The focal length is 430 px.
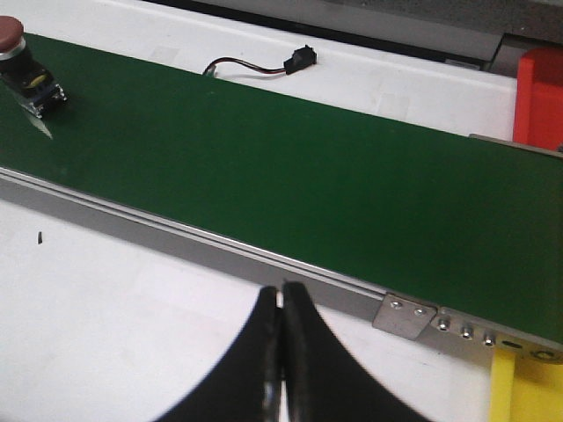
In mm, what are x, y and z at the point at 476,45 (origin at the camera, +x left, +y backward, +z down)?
(-218, -483, -172)

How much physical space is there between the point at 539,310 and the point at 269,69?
36.6 centimetres

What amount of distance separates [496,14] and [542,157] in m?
0.17

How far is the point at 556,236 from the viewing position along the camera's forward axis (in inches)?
11.94

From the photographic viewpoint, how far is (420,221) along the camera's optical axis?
0.31m

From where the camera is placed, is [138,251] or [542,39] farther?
[542,39]

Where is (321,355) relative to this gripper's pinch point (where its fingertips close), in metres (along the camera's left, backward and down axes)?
(-0.005, 0.039, -0.004)

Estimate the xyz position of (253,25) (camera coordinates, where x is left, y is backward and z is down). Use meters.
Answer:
(0.031, -0.549, -0.221)

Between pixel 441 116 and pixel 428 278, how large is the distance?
0.742 ft

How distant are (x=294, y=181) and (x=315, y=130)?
54 mm

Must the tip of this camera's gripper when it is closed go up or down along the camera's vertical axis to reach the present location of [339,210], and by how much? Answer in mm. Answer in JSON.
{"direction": "up", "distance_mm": 25}

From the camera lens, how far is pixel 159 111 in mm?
377

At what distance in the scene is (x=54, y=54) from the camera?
421mm

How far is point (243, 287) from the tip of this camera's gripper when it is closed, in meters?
0.25

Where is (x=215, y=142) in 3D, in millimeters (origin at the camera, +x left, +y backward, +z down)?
(52, -356, -48)

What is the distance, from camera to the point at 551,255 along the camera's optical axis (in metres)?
0.30

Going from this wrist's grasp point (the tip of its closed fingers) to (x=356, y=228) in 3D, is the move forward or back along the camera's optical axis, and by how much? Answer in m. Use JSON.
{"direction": "forward", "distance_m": 0.194}

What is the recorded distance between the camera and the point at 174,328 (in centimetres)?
34.5

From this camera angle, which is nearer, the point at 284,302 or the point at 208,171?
the point at 284,302

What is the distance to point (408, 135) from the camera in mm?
354

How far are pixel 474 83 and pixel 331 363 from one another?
47.9 cm

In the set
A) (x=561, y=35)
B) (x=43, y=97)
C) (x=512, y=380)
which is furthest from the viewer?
(x=561, y=35)

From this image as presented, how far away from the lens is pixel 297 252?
302 millimetres

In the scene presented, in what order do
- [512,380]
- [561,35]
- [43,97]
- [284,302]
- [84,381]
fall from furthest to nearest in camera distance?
[561,35], [43,97], [84,381], [512,380], [284,302]

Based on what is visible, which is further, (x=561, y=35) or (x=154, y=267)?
(x=561, y=35)

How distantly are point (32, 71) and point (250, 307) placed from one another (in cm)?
25.9

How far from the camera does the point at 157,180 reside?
13.29 inches
